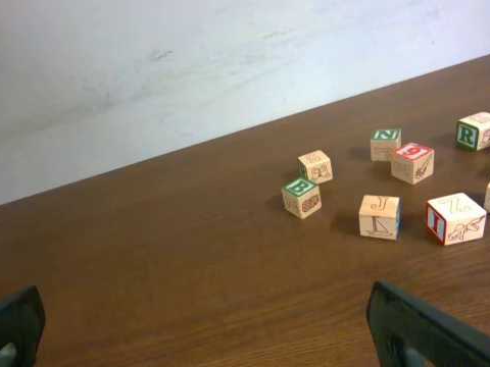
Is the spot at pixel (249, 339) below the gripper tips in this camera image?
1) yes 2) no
1

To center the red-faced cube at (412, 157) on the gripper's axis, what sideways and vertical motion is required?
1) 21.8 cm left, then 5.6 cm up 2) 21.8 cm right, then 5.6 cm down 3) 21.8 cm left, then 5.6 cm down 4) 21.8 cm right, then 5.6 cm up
2

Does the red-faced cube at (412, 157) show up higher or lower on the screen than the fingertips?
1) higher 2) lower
1

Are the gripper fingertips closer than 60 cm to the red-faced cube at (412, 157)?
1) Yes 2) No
1

